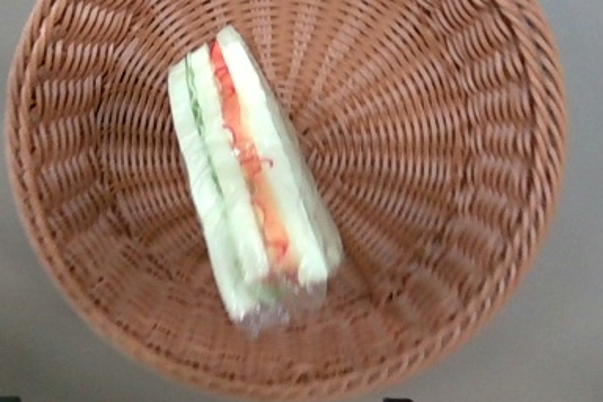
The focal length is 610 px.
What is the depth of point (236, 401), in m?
0.432
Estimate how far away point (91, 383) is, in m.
0.436
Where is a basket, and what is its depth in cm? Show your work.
Location: (454, 47)
Endpoints: (8, 108), (564, 145)
Size in the image = √((564 − 8)² + (145 − 108)²) = 557 px
Physical size ≈ 28.7 cm
Depth = focal length × physical size ÷ size in the image = 610 × 28.7 ÷ 557 = 31.4 cm
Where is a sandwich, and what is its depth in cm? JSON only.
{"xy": [252, 179], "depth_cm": 28.2}
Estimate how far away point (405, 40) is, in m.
0.337
